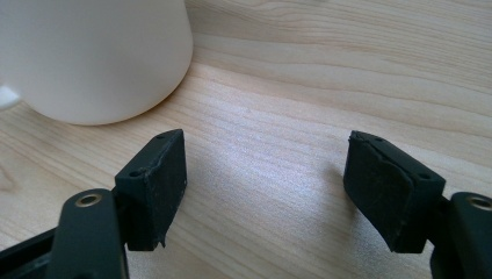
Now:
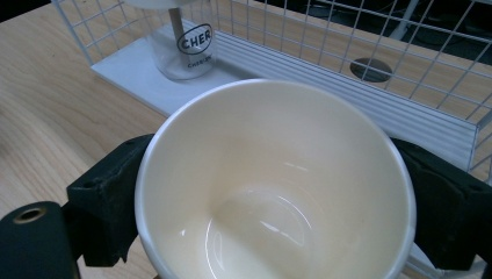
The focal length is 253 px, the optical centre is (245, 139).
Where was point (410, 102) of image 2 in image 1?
out of view
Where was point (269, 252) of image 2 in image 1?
out of view
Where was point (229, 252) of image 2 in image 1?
out of view
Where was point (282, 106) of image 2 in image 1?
out of view
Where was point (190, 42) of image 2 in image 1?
out of view
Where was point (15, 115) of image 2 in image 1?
out of view
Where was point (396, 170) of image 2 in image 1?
out of view
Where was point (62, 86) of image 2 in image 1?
out of view
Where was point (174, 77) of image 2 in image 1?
out of view
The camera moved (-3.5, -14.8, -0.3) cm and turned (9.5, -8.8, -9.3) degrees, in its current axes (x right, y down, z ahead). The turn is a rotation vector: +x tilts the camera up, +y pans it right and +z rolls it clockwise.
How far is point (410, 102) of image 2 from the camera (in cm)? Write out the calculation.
Same point in image 1: out of view, so can't triangulate
Depth by eye ≈ 25.0 cm
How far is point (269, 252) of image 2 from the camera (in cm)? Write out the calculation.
Same point in image 1: out of view, so can't triangulate
Depth by eye ≈ 10.8 cm
